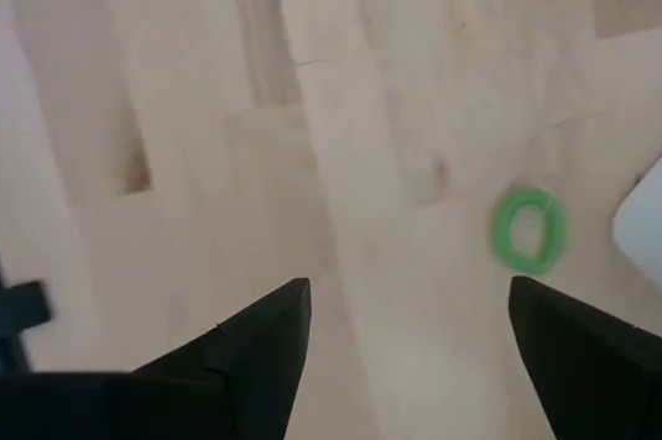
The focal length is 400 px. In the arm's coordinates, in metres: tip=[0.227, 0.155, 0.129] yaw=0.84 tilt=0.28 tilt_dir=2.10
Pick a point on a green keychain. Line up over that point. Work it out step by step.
Green keychain: at (528, 231)
Going straight down, the gripper lands at: (368, 235)
Gap right in the picture ≈ 0.103 m
Gap up in the picture ≈ 0.001 m
Picture right, in the arm's axes = (cos(yaw), sin(yaw)) = (cos(0.84), sin(0.84)) = (0.667, 0.745)
Picture up, in the arm's axes = (-sin(yaw), cos(yaw)) = (-0.745, 0.667)
Move = gap right × picture right + gap up × picture up = 0.103 × (0.667, 0.745) + 0.001 × (-0.745, 0.667) = (0.068, 0.077) m
Target = tip + move = (0.227, 0.155) + (0.068, 0.077) = (0.295, 0.232) m
Distance to move = √(0.068² + 0.077²) = 0.103 m
Already lined up (within 0.02 m)? 0.103 ≥ 0.02, so no
